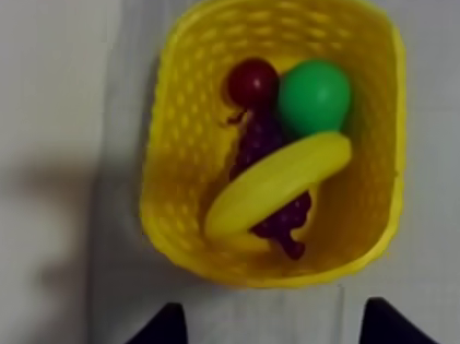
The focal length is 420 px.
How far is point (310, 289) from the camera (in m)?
0.378
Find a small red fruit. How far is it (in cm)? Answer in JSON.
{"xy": [252, 81], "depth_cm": 35.0}
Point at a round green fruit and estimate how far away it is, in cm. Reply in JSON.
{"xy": [315, 96], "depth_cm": 32.9}
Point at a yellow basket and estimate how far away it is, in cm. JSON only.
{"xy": [385, 169], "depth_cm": 29.4}
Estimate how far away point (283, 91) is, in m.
0.345
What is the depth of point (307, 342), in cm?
37.2
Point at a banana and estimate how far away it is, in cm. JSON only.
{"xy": [274, 180], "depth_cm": 31.5}
